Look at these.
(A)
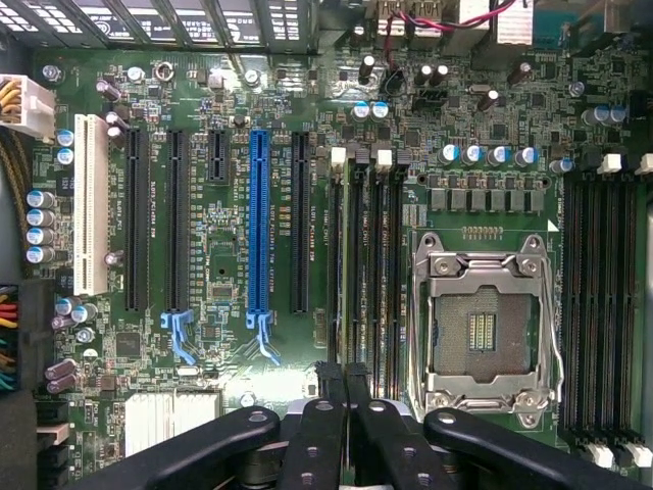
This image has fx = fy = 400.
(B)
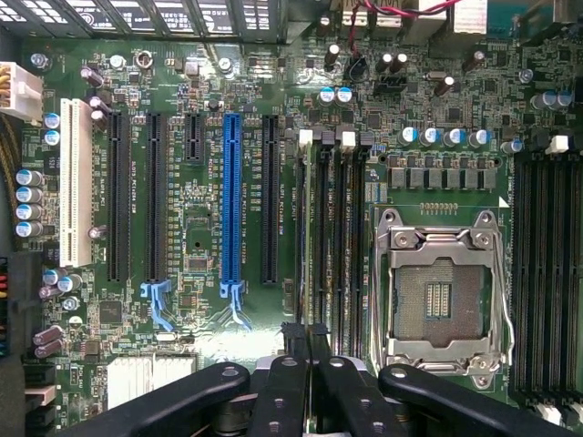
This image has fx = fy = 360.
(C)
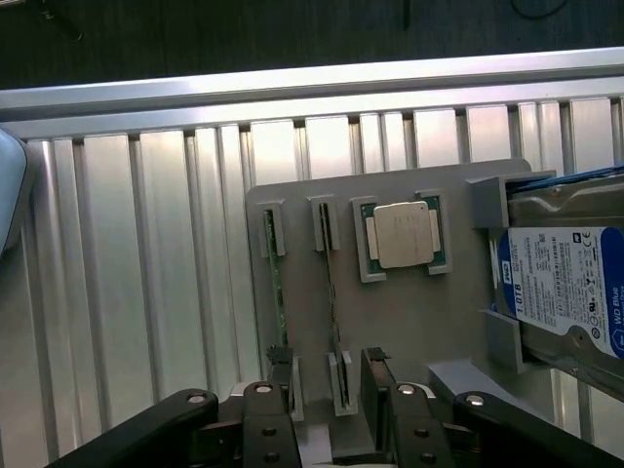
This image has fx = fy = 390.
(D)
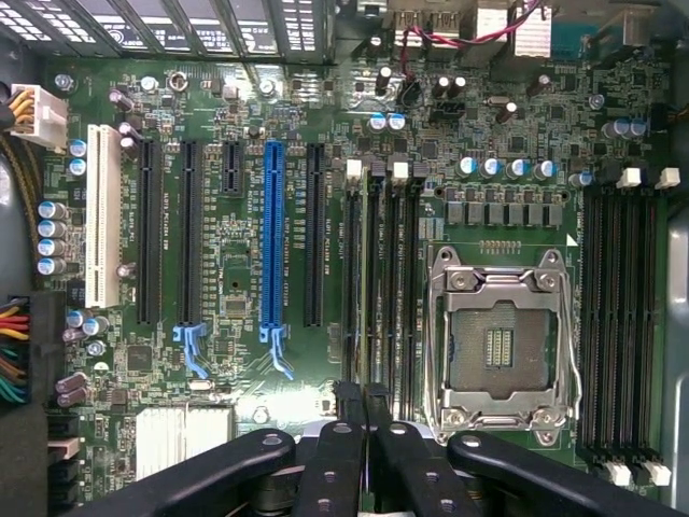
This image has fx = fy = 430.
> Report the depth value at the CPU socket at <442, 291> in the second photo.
20.2 centimetres
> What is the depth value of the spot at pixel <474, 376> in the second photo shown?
20.6 centimetres
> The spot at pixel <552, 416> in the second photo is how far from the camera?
19.0 centimetres
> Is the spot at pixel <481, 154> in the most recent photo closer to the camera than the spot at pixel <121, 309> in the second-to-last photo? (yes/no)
yes
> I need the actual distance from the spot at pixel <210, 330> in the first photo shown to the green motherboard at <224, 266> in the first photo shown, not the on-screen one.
3.4 centimetres
